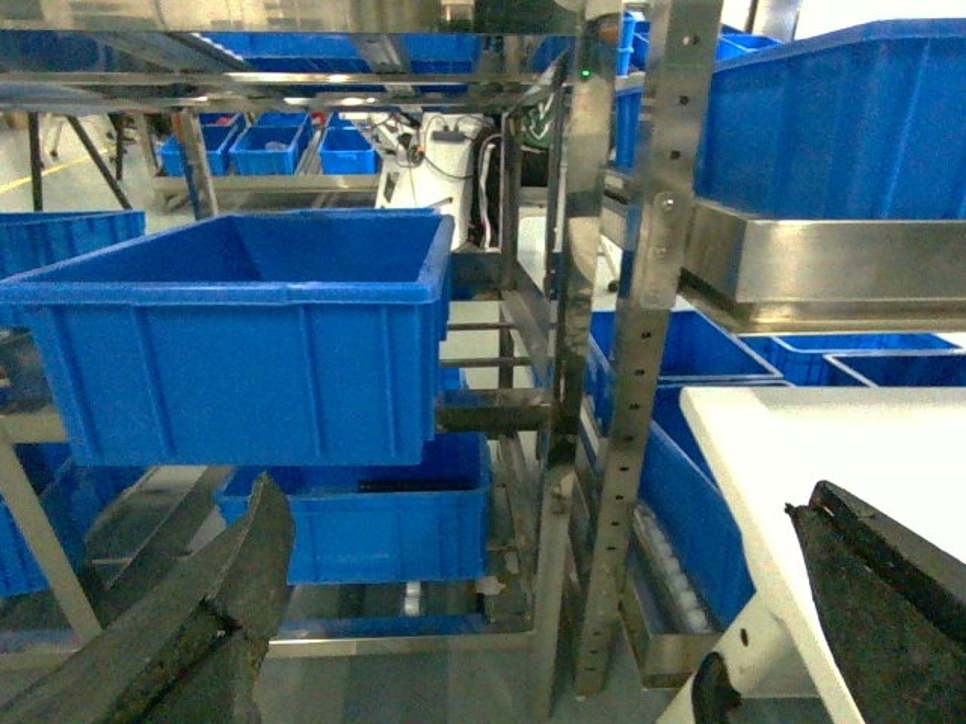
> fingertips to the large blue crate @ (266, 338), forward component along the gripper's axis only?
The large blue crate @ (266, 338): 36.7 centimeters.
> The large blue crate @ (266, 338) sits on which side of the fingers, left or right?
For the large blue crate @ (266, 338), it's left.
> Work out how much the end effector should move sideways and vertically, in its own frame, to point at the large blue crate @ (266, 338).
Shift 19.7 centimeters to the left and 15.5 centimeters down.
